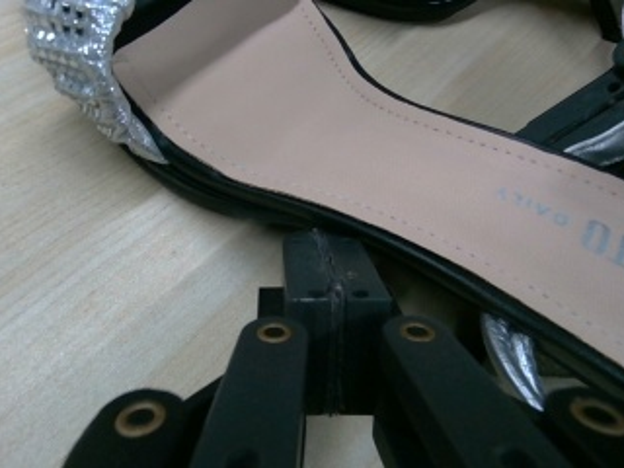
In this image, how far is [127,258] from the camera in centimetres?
10.7

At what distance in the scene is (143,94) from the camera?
0.117 meters

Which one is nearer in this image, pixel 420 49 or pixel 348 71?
pixel 348 71

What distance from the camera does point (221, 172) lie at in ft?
0.367

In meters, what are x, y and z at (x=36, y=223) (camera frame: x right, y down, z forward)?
(-0.071, -0.003, 0.104)

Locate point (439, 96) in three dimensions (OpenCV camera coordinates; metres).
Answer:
(0.050, -0.054, 0.171)

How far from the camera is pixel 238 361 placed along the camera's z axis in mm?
63

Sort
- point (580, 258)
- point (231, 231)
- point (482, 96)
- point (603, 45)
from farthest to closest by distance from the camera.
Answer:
point (603, 45) > point (482, 96) > point (231, 231) > point (580, 258)

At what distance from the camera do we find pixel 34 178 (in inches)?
4.29

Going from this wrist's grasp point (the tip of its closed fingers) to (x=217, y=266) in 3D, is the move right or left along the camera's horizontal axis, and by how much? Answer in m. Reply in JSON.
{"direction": "left", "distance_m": 0.028}

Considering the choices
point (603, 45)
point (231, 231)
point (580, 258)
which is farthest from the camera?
point (603, 45)

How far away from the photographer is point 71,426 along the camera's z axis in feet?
0.288

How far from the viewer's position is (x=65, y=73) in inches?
3.87

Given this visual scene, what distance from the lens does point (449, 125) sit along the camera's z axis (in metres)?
0.120

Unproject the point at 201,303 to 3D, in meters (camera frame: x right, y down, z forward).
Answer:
(-0.029, 0.018, 0.108)

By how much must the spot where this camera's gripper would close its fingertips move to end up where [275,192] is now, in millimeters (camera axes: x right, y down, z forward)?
(-11, -18, -7)

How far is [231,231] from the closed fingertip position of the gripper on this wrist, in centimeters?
2.7

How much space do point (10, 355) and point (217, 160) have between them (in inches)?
2.65

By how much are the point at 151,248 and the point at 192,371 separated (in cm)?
3.4

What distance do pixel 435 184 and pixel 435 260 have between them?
0.110 feet

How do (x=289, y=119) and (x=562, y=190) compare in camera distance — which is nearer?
(x=562, y=190)

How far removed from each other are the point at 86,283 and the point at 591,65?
240 millimetres

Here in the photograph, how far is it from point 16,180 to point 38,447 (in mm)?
67

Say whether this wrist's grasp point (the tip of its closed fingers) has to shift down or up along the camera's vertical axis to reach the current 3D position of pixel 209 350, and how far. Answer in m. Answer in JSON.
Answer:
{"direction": "down", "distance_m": 0.021}

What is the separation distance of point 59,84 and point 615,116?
5.55 inches

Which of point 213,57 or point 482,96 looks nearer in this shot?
point 213,57

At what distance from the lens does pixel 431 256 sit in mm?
82
